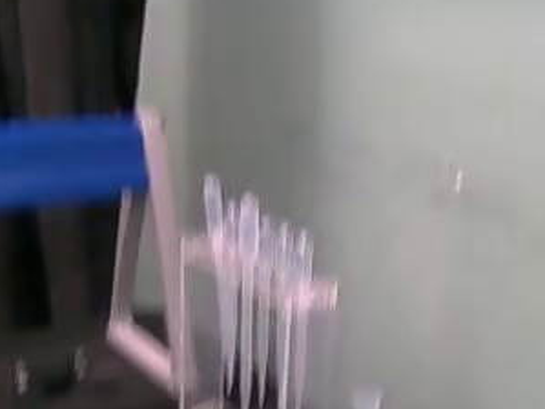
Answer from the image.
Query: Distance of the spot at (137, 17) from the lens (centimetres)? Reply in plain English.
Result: From the viewpoint of this photo, the spot at (137, 17) is 120.7 cm away.
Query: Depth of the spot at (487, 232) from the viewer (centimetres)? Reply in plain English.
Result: From the viewpoint of this photo, the spot at (487, 232) is 85.8 cm away.
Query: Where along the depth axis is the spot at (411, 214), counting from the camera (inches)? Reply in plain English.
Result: The camera is separated from the spot at (411, 214) by 38.0 in.
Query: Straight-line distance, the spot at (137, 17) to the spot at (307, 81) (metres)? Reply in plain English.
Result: Measured point to point, the spot at (137, 17) and the spot at (307, 81) are 0.310 m apart.
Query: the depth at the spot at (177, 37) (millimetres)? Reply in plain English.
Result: Measured from the camera, the spot at (177, 37) is 1416 mm away.
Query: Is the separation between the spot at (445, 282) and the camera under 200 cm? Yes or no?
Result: yes
